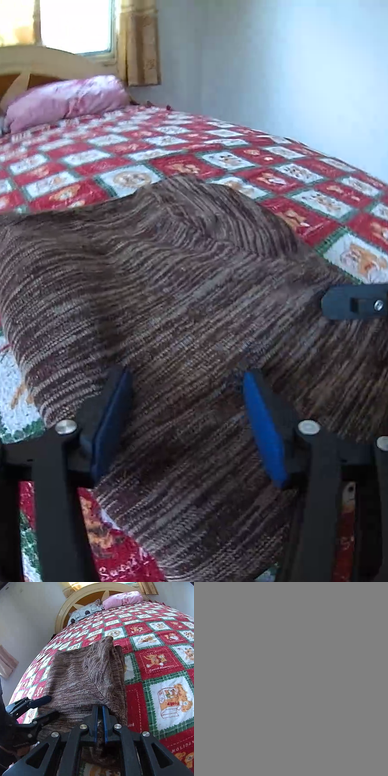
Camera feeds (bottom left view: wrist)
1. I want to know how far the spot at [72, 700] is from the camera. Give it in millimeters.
approximately 142 millimeters
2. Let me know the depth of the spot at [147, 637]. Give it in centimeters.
approximately 22.0 centimeters
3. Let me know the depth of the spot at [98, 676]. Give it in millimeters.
approximately 140 millimeters
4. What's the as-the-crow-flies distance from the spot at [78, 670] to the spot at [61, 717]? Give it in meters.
approximately 0.099 meters
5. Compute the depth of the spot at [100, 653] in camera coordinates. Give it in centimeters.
approximately 18.1 centimeters
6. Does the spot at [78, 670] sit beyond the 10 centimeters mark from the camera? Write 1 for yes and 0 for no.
1
